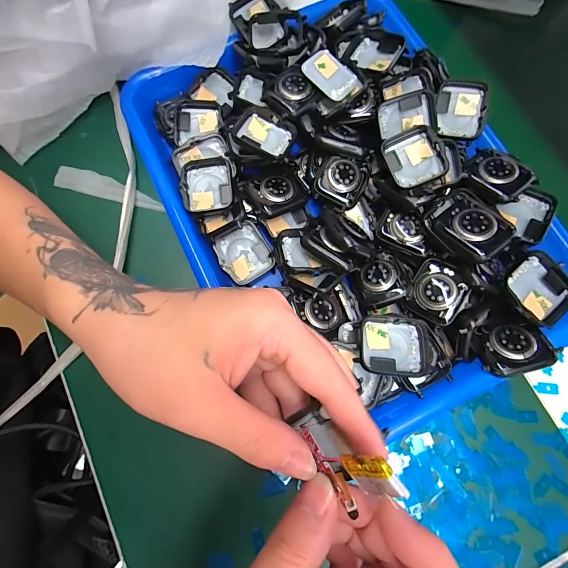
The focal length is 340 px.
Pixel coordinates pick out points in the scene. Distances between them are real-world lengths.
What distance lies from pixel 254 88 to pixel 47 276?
0.213m

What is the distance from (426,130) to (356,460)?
222 mm

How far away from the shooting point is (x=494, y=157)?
9.55 inches

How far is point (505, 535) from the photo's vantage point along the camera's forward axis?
0.743ft

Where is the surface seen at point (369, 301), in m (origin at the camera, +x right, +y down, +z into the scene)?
(0.060, 0.012, 0.241)

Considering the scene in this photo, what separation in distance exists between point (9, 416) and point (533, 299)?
1.222ft

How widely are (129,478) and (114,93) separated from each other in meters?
0.310

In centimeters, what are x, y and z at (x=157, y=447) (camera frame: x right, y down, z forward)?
(-9.2, 12.0, 25.0)

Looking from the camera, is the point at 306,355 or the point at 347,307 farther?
the point at 347,307

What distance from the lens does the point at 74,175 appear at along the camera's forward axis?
0.925 feet

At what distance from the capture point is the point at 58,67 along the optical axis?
9.60 inches

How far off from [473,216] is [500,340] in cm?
8.2

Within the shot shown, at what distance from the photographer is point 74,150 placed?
0.290 meters

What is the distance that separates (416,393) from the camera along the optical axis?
225 millimetres

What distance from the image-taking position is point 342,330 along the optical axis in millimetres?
232

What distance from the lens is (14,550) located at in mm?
245

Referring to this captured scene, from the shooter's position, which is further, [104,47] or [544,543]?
[104,47]

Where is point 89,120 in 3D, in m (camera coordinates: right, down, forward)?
(-0.173, -0.146, 0.299)

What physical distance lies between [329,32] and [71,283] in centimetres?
26.5

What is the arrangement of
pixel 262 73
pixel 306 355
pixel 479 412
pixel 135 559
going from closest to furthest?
pixel 306 355
pixel 135 559
pixel 479 412
pixel 262 73

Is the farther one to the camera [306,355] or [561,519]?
[561,519]

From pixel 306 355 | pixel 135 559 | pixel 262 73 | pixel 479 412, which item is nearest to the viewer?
pixel 306 355

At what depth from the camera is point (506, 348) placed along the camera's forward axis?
0.717 ft
